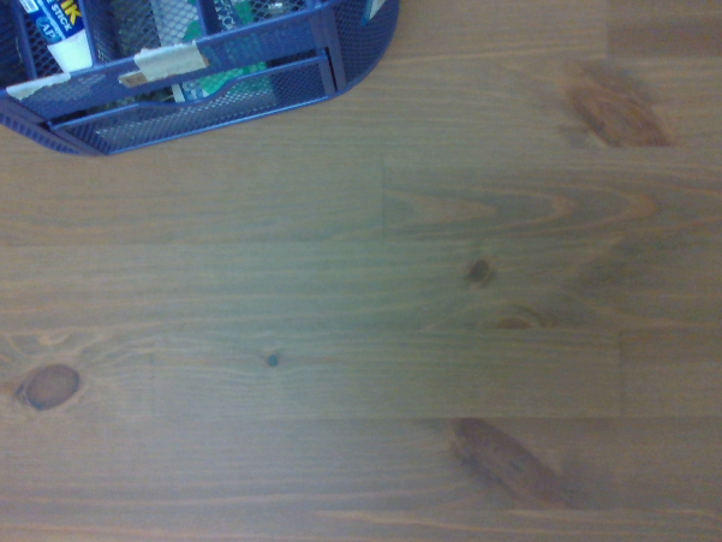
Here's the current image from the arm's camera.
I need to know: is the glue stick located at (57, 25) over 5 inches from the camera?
Yes

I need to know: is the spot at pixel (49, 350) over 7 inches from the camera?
Yes

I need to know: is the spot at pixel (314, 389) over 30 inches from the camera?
No

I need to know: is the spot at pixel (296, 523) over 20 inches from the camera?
No

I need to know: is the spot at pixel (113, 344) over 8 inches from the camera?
Yes

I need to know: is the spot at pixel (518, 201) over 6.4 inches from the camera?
Yes

